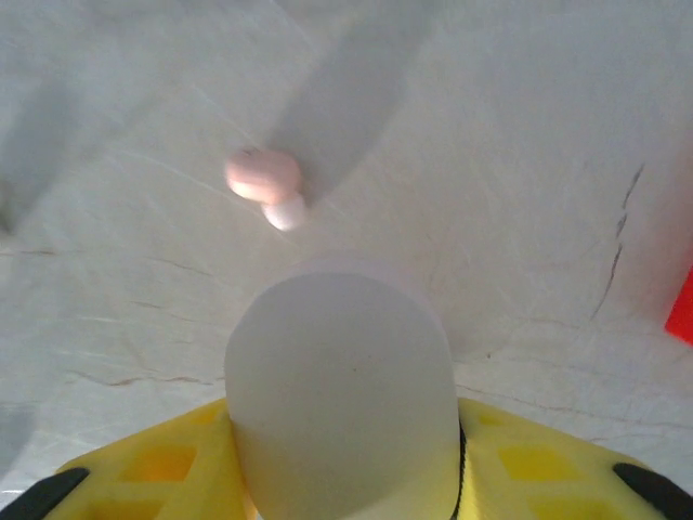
Of the rounded white charging case at pixel <342, 380> and the pink earbud at pixel <263, 179>, which sits deeper in the scene?
Answer:
The pink earbud is deeper.
Is the point at <168, 225> nearer the camera than the point at <666, 209>, or is it the reverse?
Answer:
The point at <666, 209> is closer to the camera.
Depth to the point at <642, 272>, please. A rough figure will do.
Answer:
About 121 mm from the camera.
Tell me the distance between the camera and the point at <412, 354>. A rough figure will do.
Answer:
Roughly 70 mm from the viewpoint.
Depth of the point at <25, 184> from the viewer? A rough figure will do.
Answer:
Estimated at 148 mm.
camera to the point at <199, 156> distance pls
A rough figure will do.
Answer:
I'd estimate 136 mm.
The point at <565, 411> closer than 300 mm to the lens? Yes or no?
Answer:
yes
